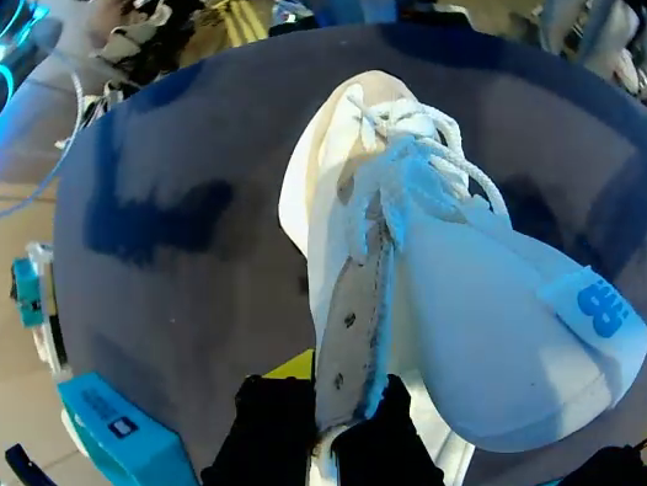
Identify the one closer to the camera: the surface at [226, 134] or the surface at [128, 364].
(A) the surface at [128, 364]
(B) the surface at [226, 134]

(B) the surface at [226, 134]

Identify the one closer to the camera: the surface at [336, 36] or the surface at [112, 309].
(A) the surface at [336, 36]
(B) the surface at [112, 309]

(A) the surface at [336, 36]

What depth does the camera see the surface at [488, 87] at?
(A) 20.0 cm
(B) 30.1 cm

(A) 20.0 cm

depth from camera for the surface at [214, 260]
(A) 61.4 cm
(B) 131.9 cm
(C) 28.6 cm

(C) 28.6 cm

How far apart are the surface at [226, 134] and the surface at [389, 37] in real space, point to point?
(A) 5.6 cm
(B) 22.9 cm
(C) 11.4 cm
(D) 2.8 cm

(B) 22.9 cm

How far off is the surface at [389, 37] from whoever took this picture?
(A) 10.8 cm
(B) 22.8 cm

(B) 22.8 cm

